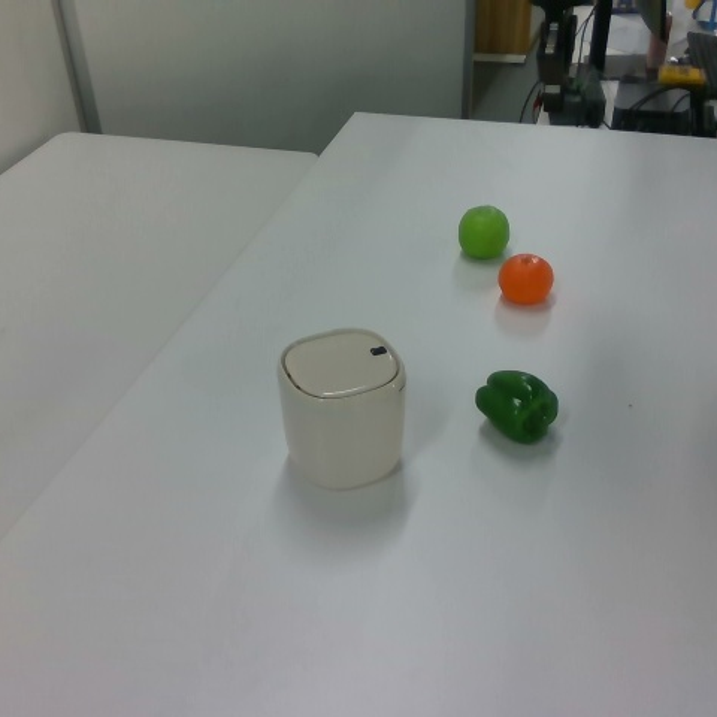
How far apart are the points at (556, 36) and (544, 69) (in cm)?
3.7
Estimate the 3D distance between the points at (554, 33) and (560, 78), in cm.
5.2
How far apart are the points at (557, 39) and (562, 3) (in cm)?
3.8
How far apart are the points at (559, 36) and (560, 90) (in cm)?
8.1
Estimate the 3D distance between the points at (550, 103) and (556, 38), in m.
0.093
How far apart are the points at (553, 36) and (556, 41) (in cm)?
0.7
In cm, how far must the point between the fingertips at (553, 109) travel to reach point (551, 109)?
0.8
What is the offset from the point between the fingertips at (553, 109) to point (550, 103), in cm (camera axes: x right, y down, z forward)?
-0.8, -0.3, -1.5
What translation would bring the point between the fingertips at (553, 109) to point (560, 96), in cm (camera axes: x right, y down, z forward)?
0.3, -1.0, -2.0
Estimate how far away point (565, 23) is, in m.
0.999
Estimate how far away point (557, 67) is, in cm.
100.9
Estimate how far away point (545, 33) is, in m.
1.000
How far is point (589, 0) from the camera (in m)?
0.986
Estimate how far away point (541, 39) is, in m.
1.028
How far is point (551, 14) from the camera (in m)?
0.989
